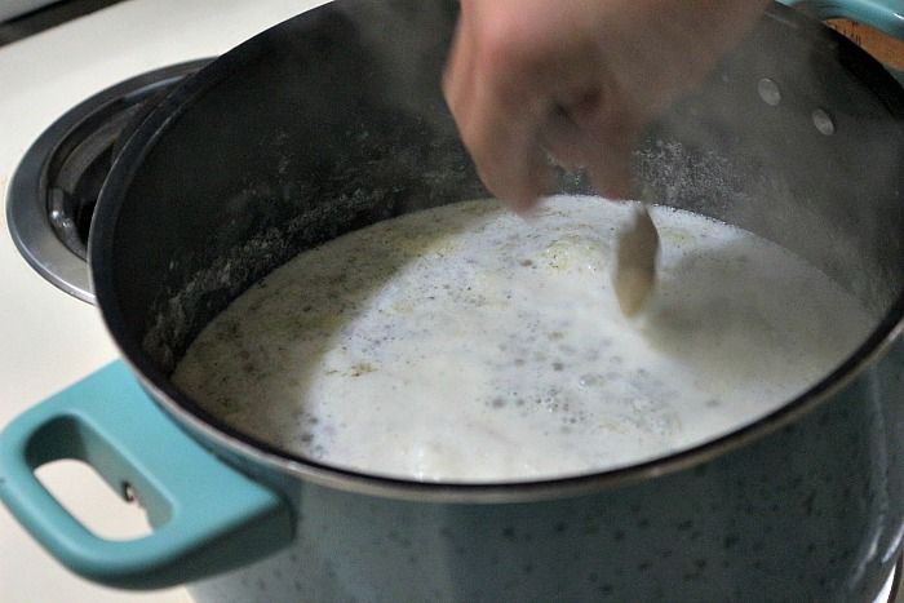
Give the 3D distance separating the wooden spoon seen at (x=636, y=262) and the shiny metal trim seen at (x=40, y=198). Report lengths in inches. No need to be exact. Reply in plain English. The estimated distance from the shiny metal trim seen at (x=40, y=198) to the wooden spoon seen at (x=636, y=262) is 11 in.
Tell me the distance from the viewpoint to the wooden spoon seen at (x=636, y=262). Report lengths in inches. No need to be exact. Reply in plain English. The camera sees the wooden spoon seen at (x=636, y=262) at a depth of 28 in.
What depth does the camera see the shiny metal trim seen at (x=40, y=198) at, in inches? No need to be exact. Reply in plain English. In camera coordinates, the shiny metal trim seen at (x=40, y=198) has a depth of 30 in.
